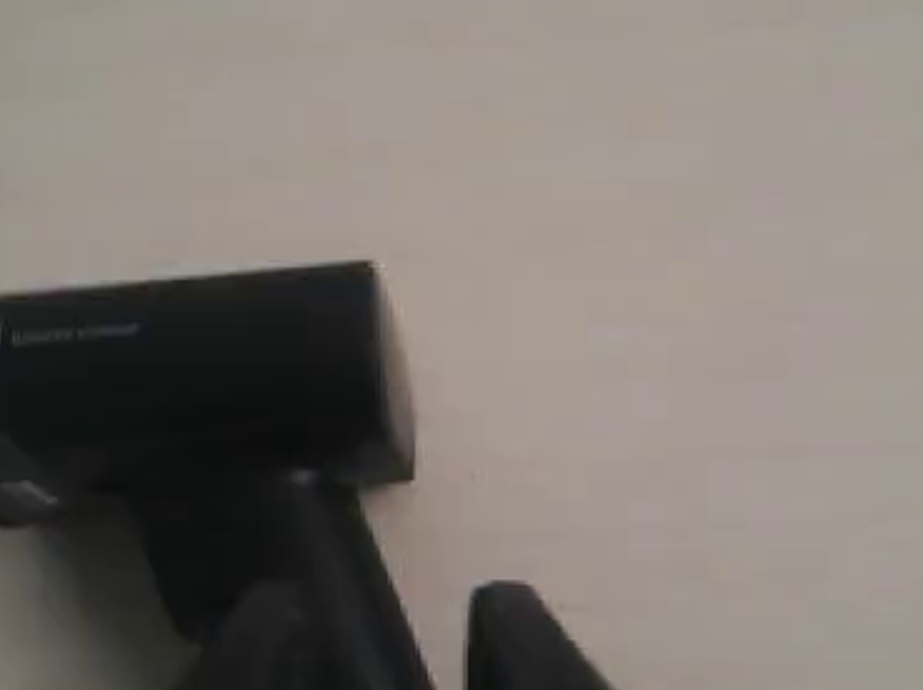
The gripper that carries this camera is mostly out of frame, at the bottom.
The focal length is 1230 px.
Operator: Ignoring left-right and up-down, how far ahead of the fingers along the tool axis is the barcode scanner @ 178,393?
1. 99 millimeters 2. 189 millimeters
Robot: 1
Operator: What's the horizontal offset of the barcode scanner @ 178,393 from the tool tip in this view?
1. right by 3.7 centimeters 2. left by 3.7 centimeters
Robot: 2
